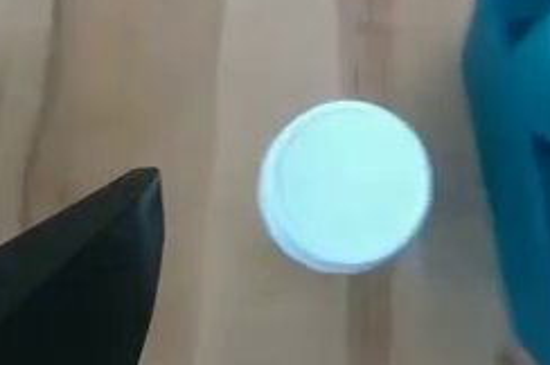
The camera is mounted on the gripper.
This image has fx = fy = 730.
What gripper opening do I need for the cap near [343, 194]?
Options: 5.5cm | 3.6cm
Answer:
3.6cm
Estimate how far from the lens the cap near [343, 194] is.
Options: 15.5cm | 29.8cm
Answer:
15.5cm
